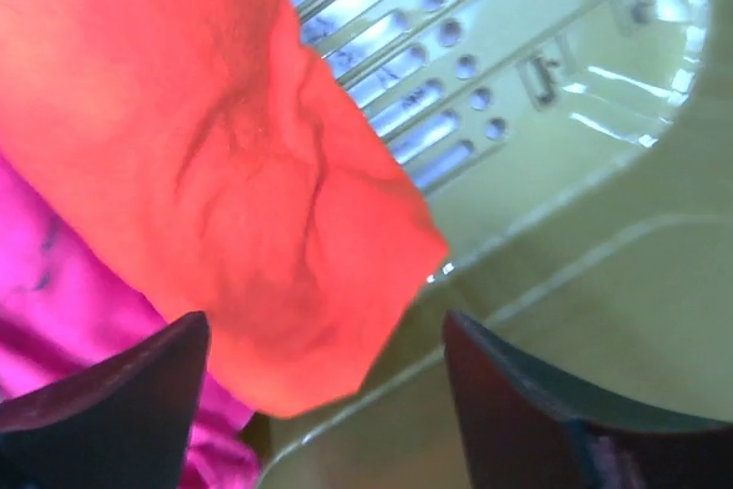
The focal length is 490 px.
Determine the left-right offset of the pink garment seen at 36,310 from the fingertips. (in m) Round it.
left by 0.10
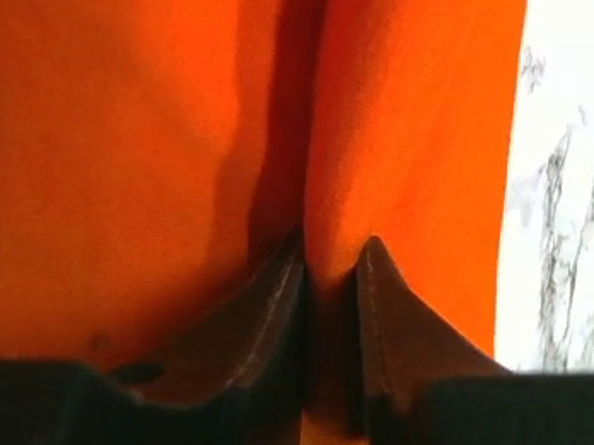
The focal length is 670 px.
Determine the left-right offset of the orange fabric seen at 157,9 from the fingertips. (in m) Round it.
left by 0.03
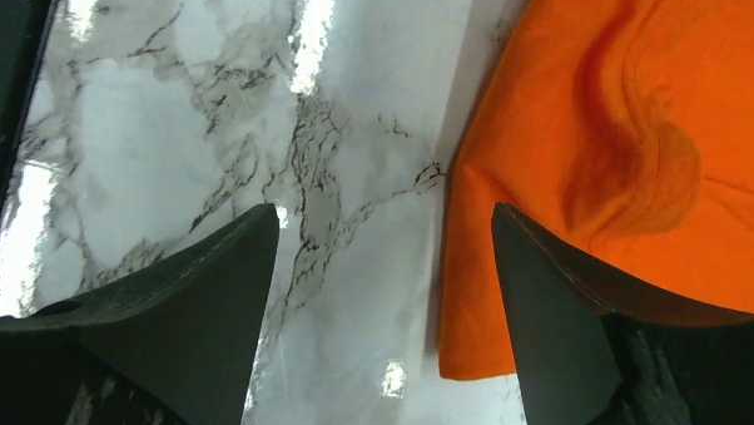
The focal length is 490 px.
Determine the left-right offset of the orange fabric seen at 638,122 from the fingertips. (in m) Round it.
right by 0.09
